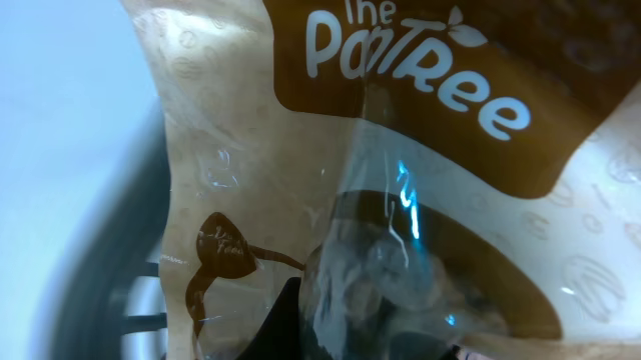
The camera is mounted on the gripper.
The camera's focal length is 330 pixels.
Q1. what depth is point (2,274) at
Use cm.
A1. Approximately 25.2 centimetres.

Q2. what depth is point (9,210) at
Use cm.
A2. Approximately 25.7 centimetres.

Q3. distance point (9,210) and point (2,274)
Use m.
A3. Around 0.050 metres.

